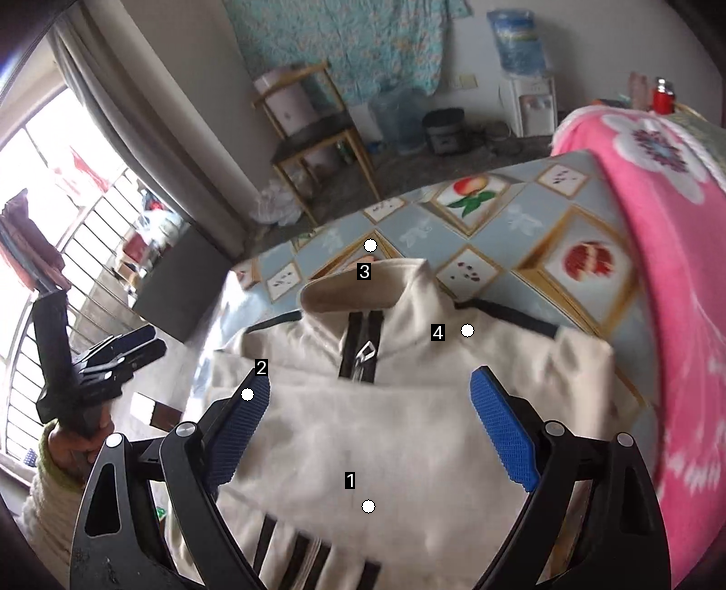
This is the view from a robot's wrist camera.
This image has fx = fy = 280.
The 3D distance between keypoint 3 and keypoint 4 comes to 18.9 cm.
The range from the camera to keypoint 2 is 8.9 cm.
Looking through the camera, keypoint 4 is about 23.9 cm away.
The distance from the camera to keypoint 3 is 37.5 cm.
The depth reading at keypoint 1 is 17.9 cm.
